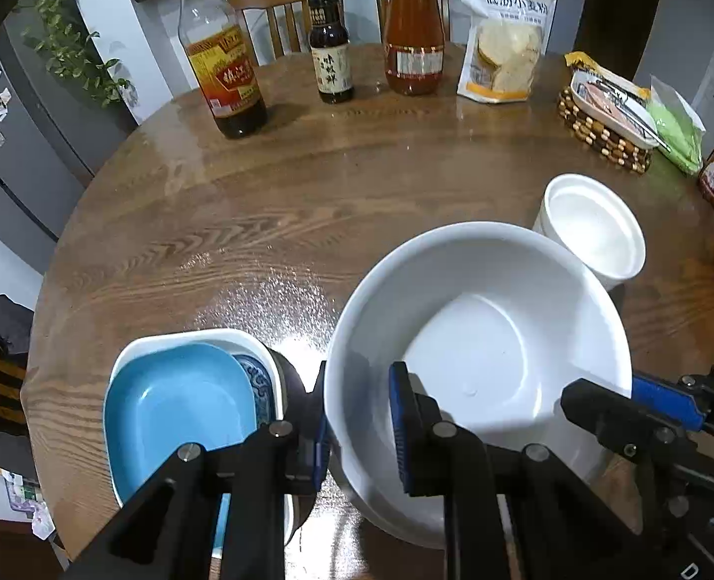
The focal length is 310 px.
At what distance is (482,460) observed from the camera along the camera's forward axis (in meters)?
0.062

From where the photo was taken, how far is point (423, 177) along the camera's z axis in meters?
0.257

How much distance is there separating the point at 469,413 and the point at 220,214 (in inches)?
10.28

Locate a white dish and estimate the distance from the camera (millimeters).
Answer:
(188, 338), 177 millimeters

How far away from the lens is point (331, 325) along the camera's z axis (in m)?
0.205

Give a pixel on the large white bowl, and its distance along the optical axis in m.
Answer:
(472, 346), 0.132 m

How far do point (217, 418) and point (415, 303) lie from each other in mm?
146

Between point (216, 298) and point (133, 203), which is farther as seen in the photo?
point (133, 203)

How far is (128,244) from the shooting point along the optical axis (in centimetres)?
26.6

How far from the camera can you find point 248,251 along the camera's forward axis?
240 mm

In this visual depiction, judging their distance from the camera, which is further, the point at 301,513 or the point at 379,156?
the point at 379,156

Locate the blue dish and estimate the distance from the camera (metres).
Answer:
[178, 411], 0.173 metres

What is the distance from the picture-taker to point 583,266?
96 millimetres

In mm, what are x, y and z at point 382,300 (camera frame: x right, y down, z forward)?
(9, 4, 109)

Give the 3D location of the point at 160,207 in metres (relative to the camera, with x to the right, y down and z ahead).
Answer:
(-0.222, -0.093, 0.284)

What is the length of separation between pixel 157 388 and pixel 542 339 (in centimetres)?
24.1

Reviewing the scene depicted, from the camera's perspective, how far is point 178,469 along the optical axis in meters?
0.059

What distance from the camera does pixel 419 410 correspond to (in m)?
0.091

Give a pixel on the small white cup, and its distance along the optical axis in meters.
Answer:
(591,232), 0.183 meters

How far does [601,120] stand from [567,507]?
42.4cm

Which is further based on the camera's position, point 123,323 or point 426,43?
point 426,43
